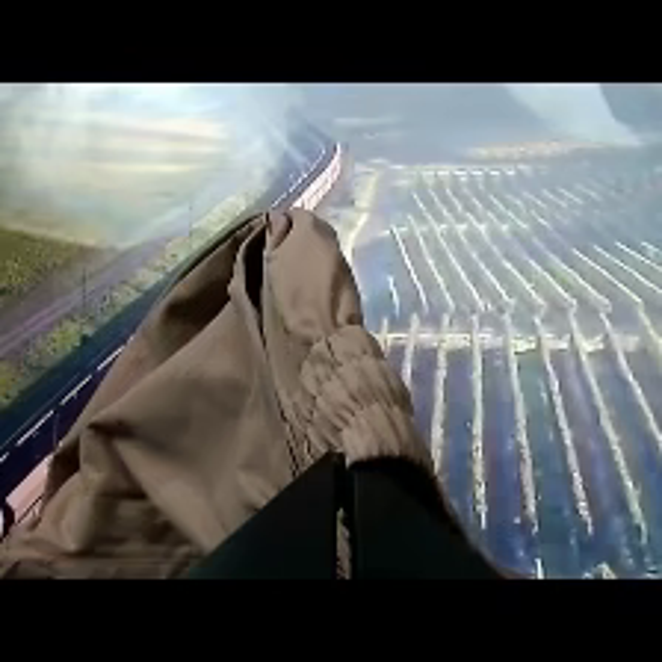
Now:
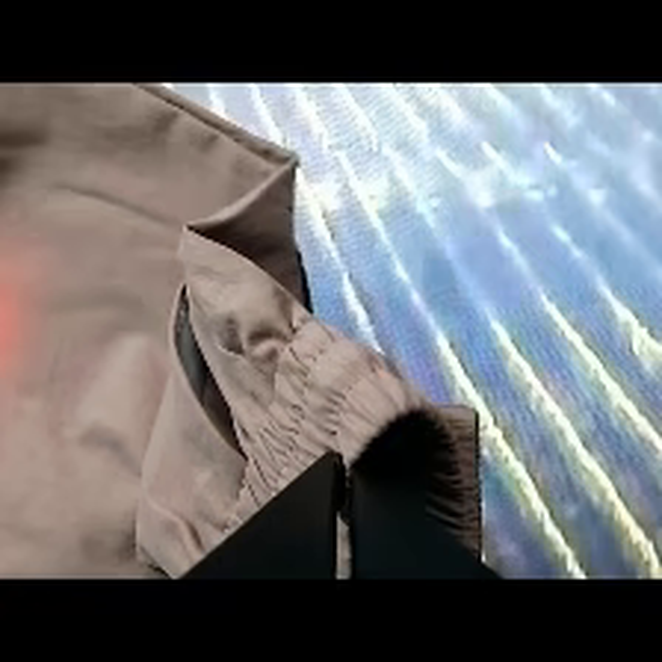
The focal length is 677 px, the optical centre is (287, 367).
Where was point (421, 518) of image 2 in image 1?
on the gripper
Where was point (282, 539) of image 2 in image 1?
on the gripper
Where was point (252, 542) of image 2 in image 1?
on the gripper
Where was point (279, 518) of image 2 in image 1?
on the gripper
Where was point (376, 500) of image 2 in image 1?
on the gripper
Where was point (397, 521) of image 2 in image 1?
on the gripper
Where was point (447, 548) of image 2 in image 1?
on the gripper
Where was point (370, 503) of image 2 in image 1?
on the gripper
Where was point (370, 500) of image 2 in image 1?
on the gripper
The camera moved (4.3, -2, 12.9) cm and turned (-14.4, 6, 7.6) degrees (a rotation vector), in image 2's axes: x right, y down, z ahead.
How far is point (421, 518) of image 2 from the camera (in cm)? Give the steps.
Match in image 1: it moves with the camera, so can't triangulate
Estimated depth ≈ 12.6 cm
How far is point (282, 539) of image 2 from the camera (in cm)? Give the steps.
Match in image 1: it moves with the camera, so can't triangulate
Estimated depth ≈ 11.6 cm
